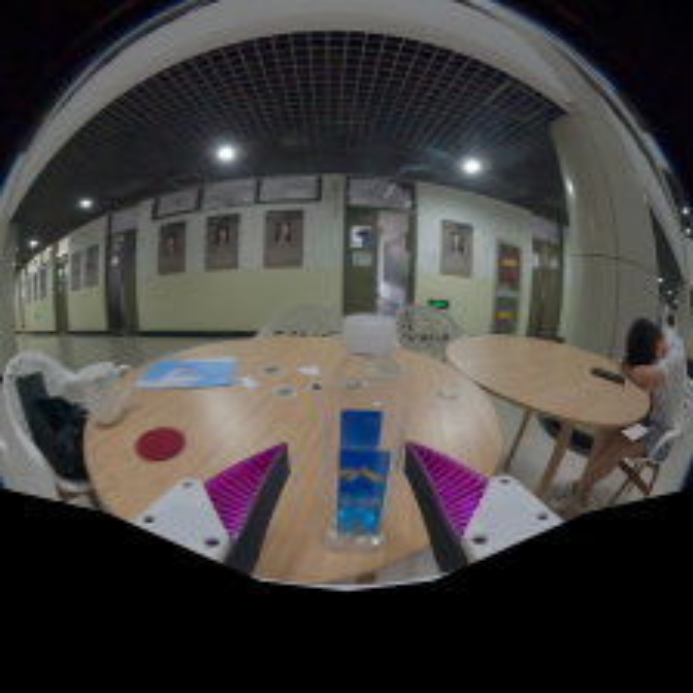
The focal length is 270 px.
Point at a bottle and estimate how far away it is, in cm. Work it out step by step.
Position in the image: (366, 416)
Endpoints: (329, 431), (403, 431)
Apparent size = 403 - 329 = 74 px
Real size ~ 5.0 cm
Distance from the camera = focal length * real size / apparent size = 270 * 5.0 / 74 = 18.2 cm
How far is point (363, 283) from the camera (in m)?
4.149
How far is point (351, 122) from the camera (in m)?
1.983
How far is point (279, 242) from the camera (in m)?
3.920
